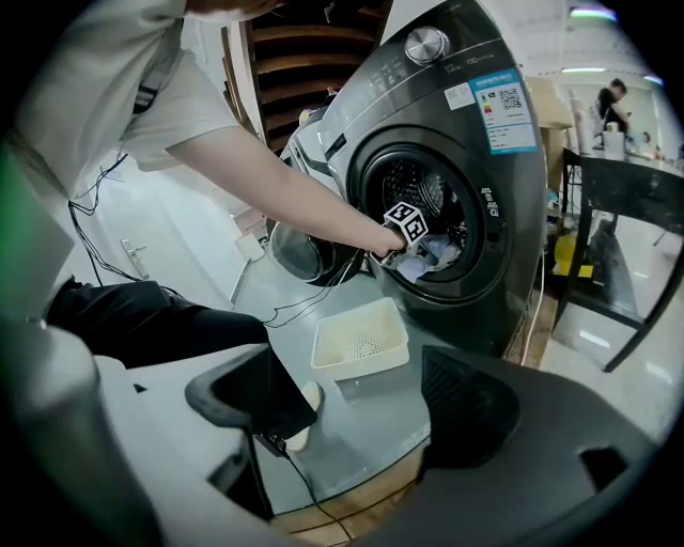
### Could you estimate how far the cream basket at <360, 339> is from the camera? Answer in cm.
Somewhere near 72.3 centimetres.

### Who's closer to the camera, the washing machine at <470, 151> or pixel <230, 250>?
The washing machine at <470, 151> is closest.

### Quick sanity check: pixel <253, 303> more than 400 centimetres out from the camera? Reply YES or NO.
NO

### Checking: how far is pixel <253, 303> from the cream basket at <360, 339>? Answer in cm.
Around 143.5 centimetres, point to point.

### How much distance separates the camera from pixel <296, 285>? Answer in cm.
Its depth is about 161.2 centimetres.

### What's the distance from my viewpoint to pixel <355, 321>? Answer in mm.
It's roughly 731 millimetres from the lens.

